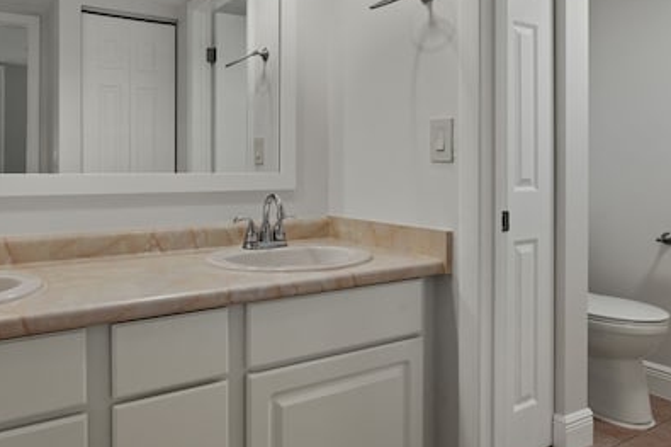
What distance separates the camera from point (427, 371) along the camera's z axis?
5.51 ft

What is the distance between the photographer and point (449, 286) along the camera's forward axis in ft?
5.46

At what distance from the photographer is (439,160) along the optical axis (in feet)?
5.41

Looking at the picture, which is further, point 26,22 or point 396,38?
point 396,38

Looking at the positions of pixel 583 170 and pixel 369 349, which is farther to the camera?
pixel 583 170

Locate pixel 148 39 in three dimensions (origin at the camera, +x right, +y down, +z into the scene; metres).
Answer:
(-0.62, -0.61, 1.65)

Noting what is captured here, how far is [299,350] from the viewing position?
1.37m

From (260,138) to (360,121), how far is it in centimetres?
37

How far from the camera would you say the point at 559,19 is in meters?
2.10

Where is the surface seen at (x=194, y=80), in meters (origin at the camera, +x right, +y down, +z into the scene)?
(-0.49, -0.50, 1.77)

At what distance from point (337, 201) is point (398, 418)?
31.9 inches

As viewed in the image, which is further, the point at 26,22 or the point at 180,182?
the point at 180,182

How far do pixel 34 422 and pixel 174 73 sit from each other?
116cm

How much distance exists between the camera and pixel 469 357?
5.29 ft

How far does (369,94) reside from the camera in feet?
6.18

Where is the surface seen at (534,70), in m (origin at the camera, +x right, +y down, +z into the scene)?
(0.73, -0.58, 2.05)

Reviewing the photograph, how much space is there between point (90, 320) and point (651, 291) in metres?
2.72

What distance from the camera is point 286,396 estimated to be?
136 centimetres

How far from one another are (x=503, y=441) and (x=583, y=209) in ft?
3.33

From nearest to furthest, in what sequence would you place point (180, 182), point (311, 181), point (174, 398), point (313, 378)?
point (174, 398) < point (313, 378) < point (180, 182) < point (311, 181)

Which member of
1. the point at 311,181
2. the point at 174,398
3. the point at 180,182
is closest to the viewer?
the point at 174,398

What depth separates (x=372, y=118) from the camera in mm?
1882

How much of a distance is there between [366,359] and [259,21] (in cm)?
123
